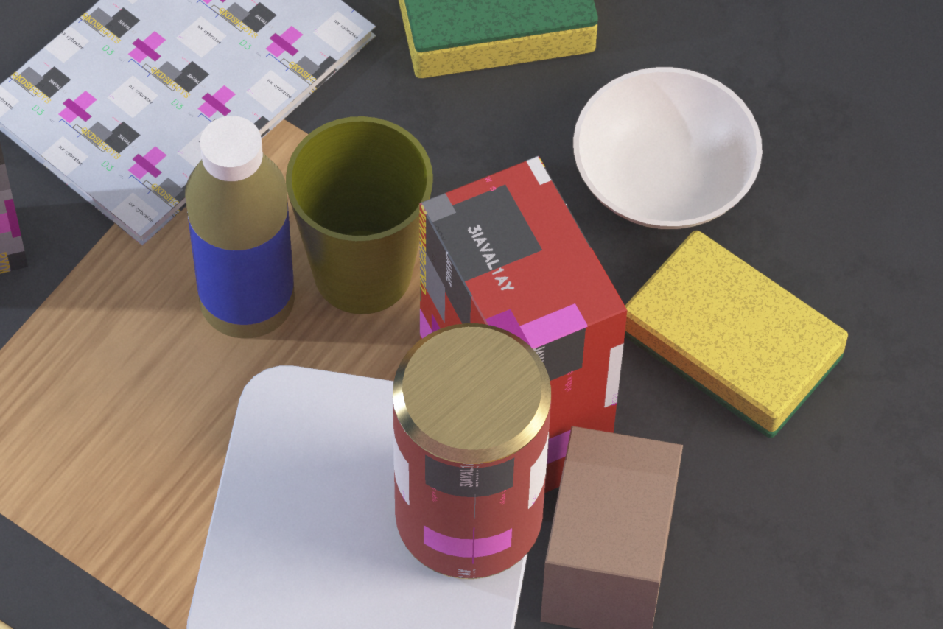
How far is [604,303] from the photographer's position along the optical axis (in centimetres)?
144.8

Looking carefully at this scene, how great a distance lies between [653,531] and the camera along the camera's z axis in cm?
149.3

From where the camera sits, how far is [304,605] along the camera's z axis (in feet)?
4.44

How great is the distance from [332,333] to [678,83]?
0.782 ft

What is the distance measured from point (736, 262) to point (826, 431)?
102 millimetres

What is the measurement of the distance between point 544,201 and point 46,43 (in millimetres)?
378

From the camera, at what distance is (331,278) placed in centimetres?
159.8

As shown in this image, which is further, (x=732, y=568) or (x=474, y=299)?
(x=732, y=568)

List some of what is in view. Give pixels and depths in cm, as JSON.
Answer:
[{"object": "can", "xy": [470, 449], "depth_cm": 125.6}, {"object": "sponge", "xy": [734, 334], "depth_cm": 160.1}]

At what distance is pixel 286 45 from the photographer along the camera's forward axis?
1.71 meters

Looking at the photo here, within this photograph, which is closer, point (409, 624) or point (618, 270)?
point (409, 624)

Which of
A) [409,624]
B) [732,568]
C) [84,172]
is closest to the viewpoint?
[409,624]

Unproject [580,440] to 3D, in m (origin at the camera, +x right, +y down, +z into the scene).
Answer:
(0.054, 0.062, 1.517)

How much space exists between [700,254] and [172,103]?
1.000 ft

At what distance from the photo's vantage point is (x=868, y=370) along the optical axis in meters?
1.62

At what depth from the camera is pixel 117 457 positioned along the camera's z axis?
158.9 cm

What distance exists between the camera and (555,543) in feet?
4.88

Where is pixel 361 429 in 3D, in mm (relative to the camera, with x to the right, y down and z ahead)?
(-50, 52, 1398)
